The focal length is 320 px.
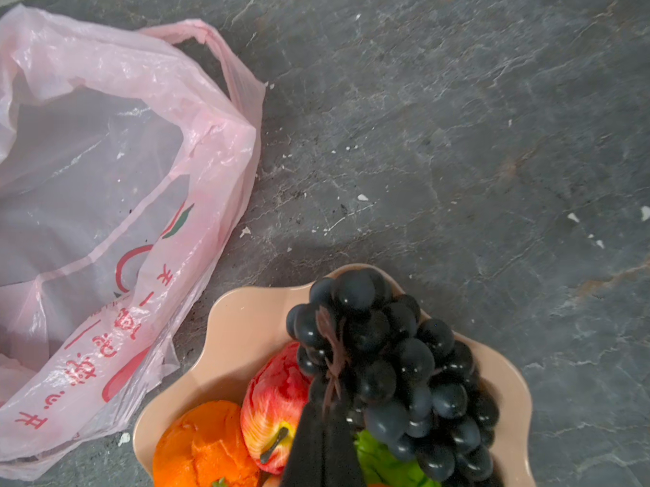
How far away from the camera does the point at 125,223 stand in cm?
32.6

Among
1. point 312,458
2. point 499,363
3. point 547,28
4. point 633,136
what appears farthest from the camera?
point 547,28

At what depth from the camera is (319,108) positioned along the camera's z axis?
30.7 cm

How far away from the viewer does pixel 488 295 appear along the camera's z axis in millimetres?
247

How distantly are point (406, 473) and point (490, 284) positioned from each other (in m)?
0.139

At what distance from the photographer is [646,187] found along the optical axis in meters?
0.238

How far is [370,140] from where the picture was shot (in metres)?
0.290

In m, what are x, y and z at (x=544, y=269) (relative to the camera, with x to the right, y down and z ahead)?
(0.165, 0.018, 0.243)

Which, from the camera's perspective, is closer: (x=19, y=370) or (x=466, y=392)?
(x=466, y=392)

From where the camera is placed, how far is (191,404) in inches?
9.06

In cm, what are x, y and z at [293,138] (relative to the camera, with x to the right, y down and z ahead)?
(-3.1, -9.5, 30.7)

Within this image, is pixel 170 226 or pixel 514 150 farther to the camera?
pixel 514 150

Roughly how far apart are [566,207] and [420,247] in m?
0.113

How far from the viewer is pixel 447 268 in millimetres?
257

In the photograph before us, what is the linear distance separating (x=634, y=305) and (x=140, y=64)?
370mm

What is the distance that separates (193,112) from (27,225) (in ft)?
0.922

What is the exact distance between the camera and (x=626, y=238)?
0.235 meters

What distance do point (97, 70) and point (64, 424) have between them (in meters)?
0.234

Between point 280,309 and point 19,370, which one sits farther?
point 19,370

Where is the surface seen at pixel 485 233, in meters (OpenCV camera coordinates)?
(0.127, -0.008, 0.256)

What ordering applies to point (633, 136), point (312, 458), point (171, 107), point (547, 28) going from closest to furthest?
point (312, 458)
point (171, 107)
point (633, 136)
point (547, 28)

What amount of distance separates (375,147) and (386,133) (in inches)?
0.62

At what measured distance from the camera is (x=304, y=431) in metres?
0.080
